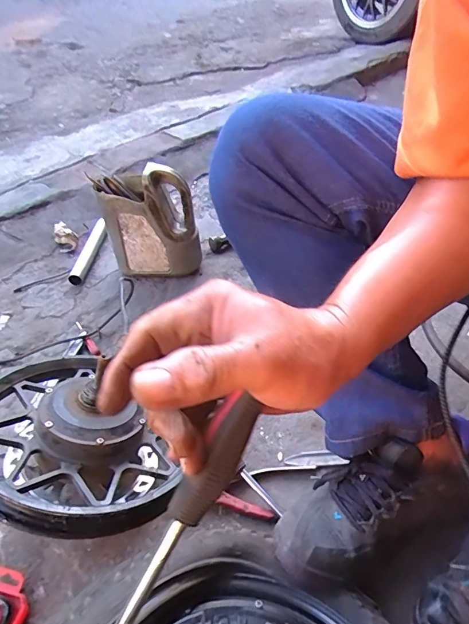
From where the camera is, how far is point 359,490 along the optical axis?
431 mm

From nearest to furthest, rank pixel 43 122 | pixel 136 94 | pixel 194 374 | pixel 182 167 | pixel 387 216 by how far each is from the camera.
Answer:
pixel 194 374, pixel 387 216, pixel 182 167, pixel 43 122, pixel 136 94

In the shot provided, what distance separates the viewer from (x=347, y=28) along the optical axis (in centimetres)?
209.0

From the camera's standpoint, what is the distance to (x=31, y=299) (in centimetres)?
77.4

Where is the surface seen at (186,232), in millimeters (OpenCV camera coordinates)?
(-89, -146, 771)

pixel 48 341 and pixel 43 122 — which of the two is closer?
pixel 48 341

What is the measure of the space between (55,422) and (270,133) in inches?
13.92

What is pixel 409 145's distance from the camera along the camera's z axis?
0.940 feet

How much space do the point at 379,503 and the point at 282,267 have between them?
25.7cm

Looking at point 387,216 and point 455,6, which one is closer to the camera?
point 455,6

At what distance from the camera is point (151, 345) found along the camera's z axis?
20.8 centimetres

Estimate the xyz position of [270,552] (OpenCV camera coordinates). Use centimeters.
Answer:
(3.8, 25.0, 43.5)

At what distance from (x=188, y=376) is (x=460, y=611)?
38.9 cm

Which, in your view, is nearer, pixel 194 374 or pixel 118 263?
pixel 194 374

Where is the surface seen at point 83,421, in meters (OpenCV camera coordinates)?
(-0.160, 0.116, 0.443)

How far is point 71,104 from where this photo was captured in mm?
1477

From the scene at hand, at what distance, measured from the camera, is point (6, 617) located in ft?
1.386

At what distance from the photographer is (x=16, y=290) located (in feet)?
2.589

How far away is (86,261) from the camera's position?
837mm

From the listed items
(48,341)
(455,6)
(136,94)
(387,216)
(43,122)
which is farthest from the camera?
(136,94)

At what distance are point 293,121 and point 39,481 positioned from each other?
406mm

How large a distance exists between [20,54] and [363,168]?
6.662ft

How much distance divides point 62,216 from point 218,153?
0.656 meters
